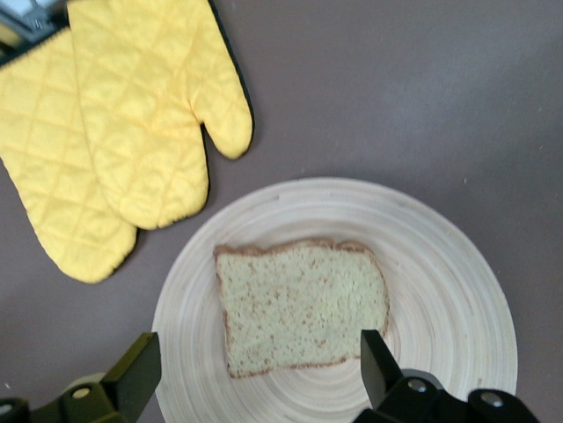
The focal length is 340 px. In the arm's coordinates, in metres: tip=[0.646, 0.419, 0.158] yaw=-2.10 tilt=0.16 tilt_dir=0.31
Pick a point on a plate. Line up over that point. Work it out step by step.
Plate: at (450, 330)
Spot straight below the gripper: (287, 282)
Offset right in the image ≈ 0.138 m
Offset up in the image ≈ -0.044 m
Image right, in the arm's axes = (cos(yaw), sin(yaw)) = (cos(-2.10), sin(-2.10)) = (-0.505, -0.863)
Image up, in the arm's axes = (-sin(yaw), cos(yaw)) = (0.863, -0.505)
Move = offset right × image right + offset up × image up = 0.138 × (-0.505, -0.863) + (-0.044) × (0.863, -0.505) = (-0.108, -0.097) m
Target = tip + move = (0.646, 0.419) + (-0.108, -0.097) = (0.538, 0.322) m
Distance to move = √((-0.108)² + (-0.097)²) = 0.145 m
Lined up before moving (within 0.02 m)? 0.145 ≥ 0.02, so no
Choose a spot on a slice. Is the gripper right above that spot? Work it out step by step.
Slice: at (300, 300)
Spot straight below the gripper: (287, 282)
Offset right in the image ≈ 0.010 m
Offset up in the image ≈ -0.016 m
Image right, in the arm's axes = (cos(yaw), sin(yaw)) = (cos(-2.10), sin(-2.10)) = (-0.505, -0.863)
Image up, in the arm's axes = (-sin(yaw), cos(yaw)) = (0.863, -0.505)
Move = offset right × image right + offset up × image up = 0.010 × (-0.505, -0.863) + (-0.016) × (0.863, -0.505) = (-0.019, -0.001) m
Target = tip + move = (0.646, 0.419) + (-0.019, -0.001) = (0.627, 0.418) m
Distance to move = √((-0.019)² + (-0.001)²) = 0.019 m
Lined up (within 0.02 m)? 0.019 < 0.02, so yes
